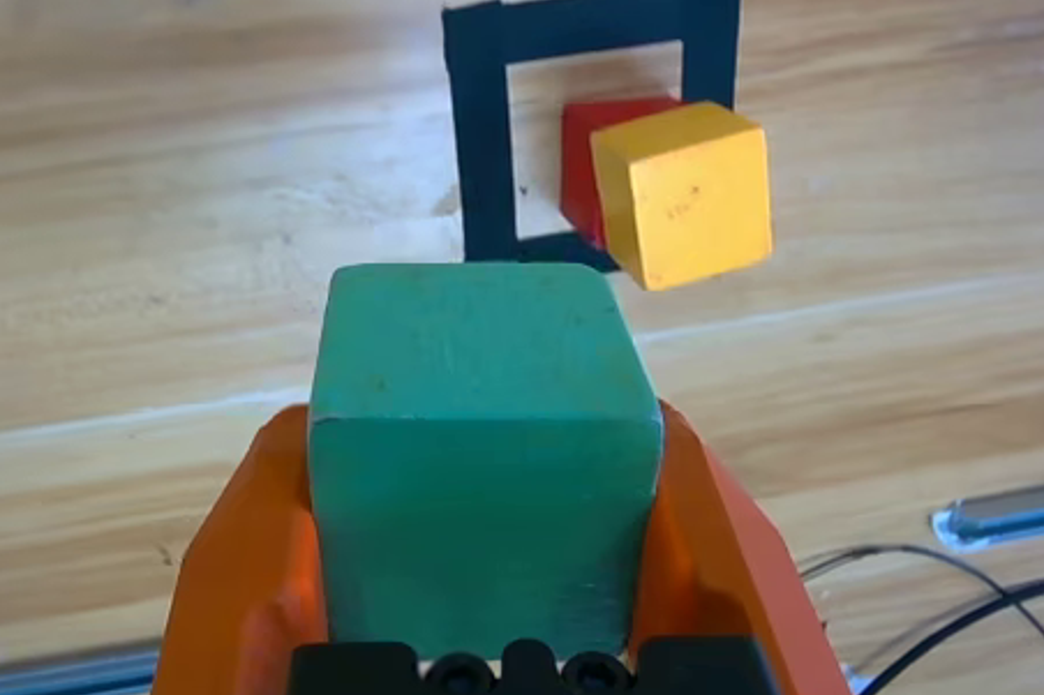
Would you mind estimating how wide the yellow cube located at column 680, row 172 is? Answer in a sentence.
Measured across, the yellow cube located at column 680, row 172 comes to 4.6cm.
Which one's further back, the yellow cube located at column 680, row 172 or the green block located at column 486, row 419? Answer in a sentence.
Of the yellow cube located at column 680, row 172 and the green block located at column 486, row 419, the one farther from the camera is the yellow cube.
